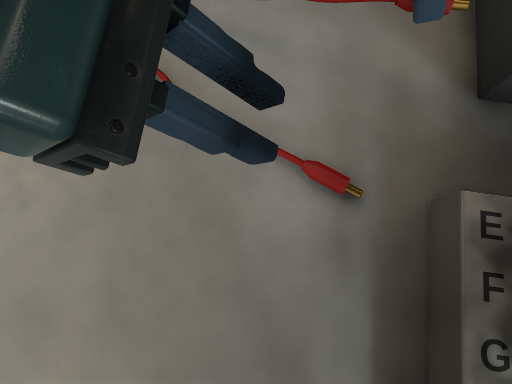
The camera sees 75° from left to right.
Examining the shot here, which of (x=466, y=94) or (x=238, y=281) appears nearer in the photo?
(x=238, y=281)

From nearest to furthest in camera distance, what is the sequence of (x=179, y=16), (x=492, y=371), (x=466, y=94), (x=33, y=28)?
(x=33, y=28), (x=179, y=16), (x=492, y=371), (x=466, y=94)

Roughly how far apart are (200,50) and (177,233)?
0.528 ft

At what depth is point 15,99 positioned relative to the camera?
8.7cm

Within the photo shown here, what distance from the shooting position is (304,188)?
0.290 meters

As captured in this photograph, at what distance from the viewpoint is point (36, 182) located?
0.924 ft

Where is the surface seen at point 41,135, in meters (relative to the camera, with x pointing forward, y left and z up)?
(0.096, 0.061, 0.016)

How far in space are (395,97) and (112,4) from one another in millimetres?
272

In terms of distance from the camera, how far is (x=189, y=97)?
14.6 cm

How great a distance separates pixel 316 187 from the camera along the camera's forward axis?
0.954 feet

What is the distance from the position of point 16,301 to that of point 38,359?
0.047 m

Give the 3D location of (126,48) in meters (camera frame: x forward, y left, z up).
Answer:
(0.112, 0.043, 0.048)

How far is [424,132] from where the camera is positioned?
30.7 centimetres

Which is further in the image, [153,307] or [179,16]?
[153,307]

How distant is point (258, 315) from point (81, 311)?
0.453ft

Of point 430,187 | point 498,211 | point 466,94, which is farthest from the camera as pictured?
point 466,94

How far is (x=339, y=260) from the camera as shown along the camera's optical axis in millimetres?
277

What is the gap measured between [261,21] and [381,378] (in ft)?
1.087

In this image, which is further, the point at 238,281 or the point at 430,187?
the point at 430,187

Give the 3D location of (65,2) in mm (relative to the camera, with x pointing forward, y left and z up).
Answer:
(98, 56, 56)

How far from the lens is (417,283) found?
27.5 cm

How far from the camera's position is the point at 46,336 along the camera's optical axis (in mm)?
255

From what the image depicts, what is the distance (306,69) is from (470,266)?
21.4 centimetres
